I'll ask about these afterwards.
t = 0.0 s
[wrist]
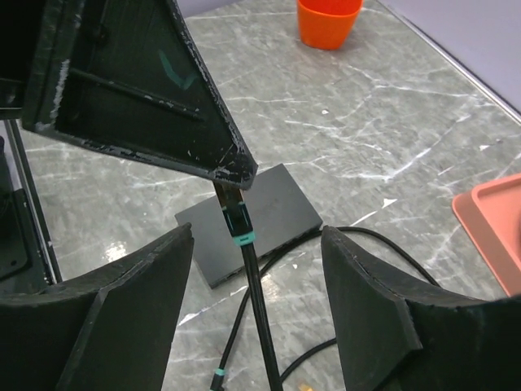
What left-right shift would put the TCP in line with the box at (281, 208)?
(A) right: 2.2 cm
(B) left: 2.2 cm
(A)
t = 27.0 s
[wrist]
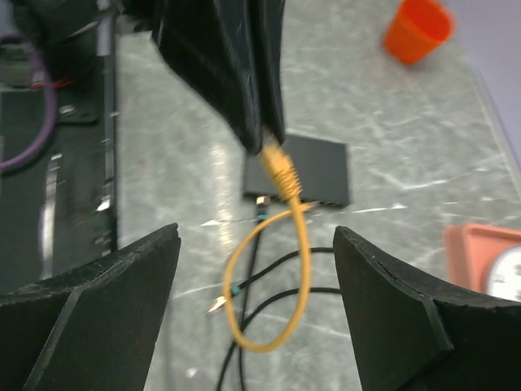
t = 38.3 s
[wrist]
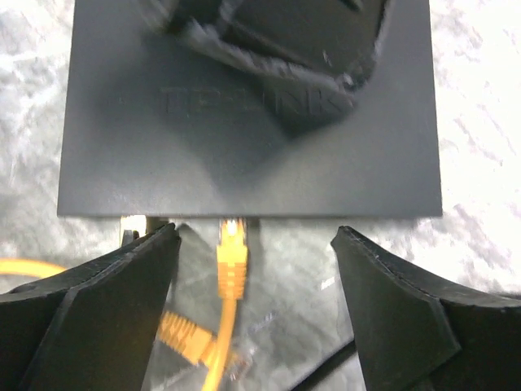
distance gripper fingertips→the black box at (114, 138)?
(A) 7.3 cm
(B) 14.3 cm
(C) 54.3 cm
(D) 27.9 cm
(A)
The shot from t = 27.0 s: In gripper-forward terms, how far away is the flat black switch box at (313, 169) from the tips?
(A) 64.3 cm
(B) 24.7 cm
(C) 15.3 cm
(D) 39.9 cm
(B)
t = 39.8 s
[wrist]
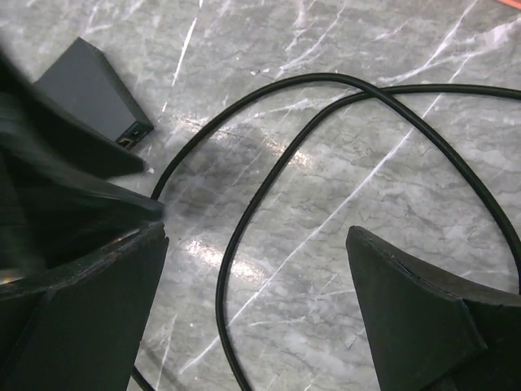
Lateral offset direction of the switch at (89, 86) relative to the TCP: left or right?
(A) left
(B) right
(A)
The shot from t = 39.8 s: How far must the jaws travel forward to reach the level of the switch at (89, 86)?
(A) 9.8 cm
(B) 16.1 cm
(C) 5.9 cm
(B)
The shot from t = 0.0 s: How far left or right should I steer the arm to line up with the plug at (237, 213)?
Left: 0.9 cm
